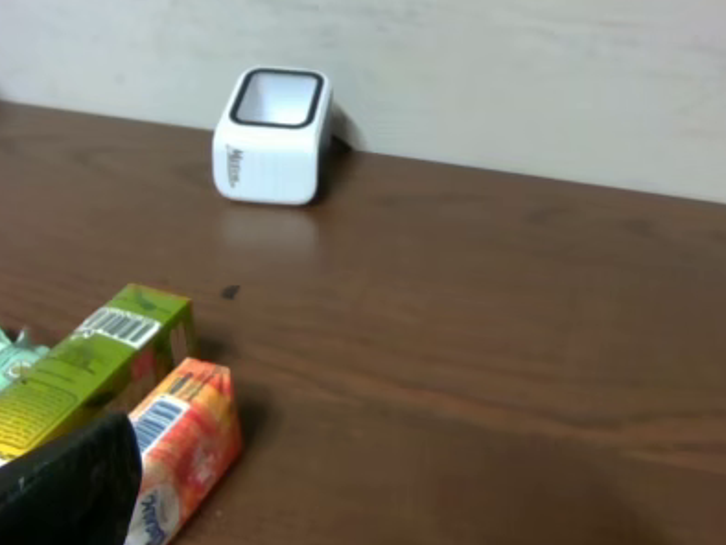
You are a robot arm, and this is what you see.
What lateral correction lines the TCP up with the white scanner? Reply in plain English. -> 13.2 centimetres left, approximately.
How far in front of the tool tip does the white scanner sit along the tool axis, ignoring sideways offset? Reply in plain English. -> Around 40.2 centimetres forward.
